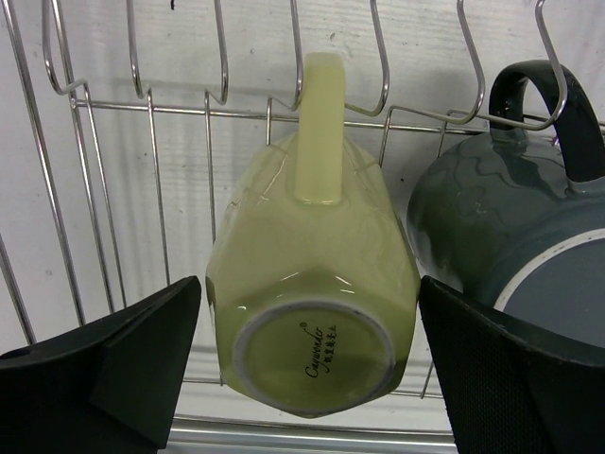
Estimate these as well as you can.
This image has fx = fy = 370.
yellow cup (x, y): (317, 251)
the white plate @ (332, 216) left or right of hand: Not in this picture.
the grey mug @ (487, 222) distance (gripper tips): 7 centimeters.
